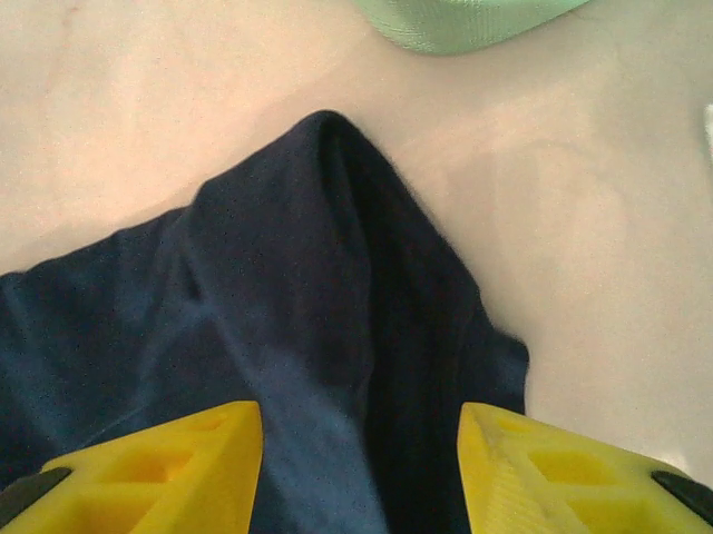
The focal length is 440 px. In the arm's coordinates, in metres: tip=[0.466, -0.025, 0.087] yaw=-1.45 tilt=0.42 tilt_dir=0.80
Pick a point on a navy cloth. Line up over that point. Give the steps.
Navy cloth: pixel (305, 269)
Going straight down, the gripper lands at: (403, 347)
Offset right in the picture ≈ -0.026 m
Offset up in the picture ≈ 0.027 m
Picture right, in the arm's axes = (cos(yaw), sin(yaw)) = (cos(-1.45), sin(-1.45)) = (0.121, -0.993)
Picture up, in the arm's axes = (-sin(yaw), cos(yaw)) = (0.993, 0.121)
Move = offset right × picture right + offset up × picture up = -0.026 × (0.121, -0.993) + 0.027 × (0.993, 0.121) = (0.024, 0.029) m
Target = tip + move = (0.466, -0.025) + (0.024, 0.029) = (0.490, 0.004) m
Distance to move = √(0.024² + 0.029²) = 0.038 m
Lined up before the move (within 0.02 m)? 0.038 ≥ 0.02, so no
